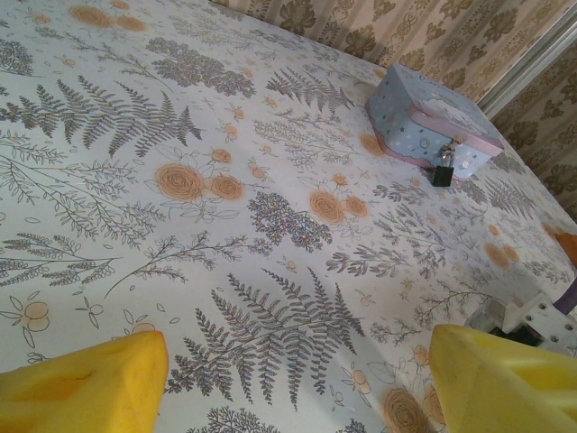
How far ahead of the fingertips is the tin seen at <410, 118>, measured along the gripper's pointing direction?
39.1 cm more.
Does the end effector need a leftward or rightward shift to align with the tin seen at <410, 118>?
Right, no doubt.
